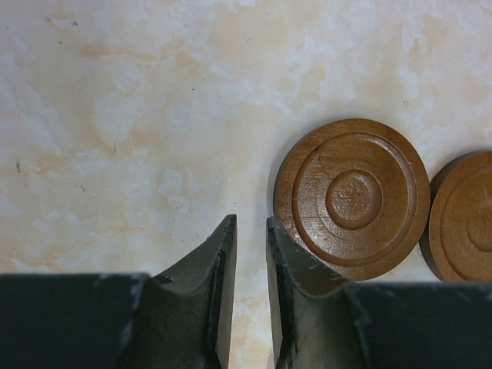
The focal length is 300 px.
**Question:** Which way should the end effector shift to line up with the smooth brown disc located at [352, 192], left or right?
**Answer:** right

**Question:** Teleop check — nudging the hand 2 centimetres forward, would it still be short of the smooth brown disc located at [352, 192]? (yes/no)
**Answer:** yes

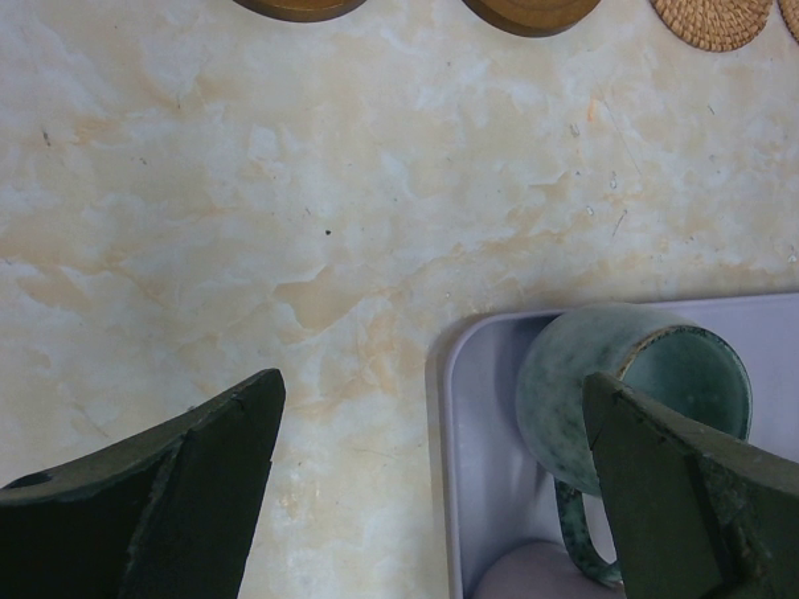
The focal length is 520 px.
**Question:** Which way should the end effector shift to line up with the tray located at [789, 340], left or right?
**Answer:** right

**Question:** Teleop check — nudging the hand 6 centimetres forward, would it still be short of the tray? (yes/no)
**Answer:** yes

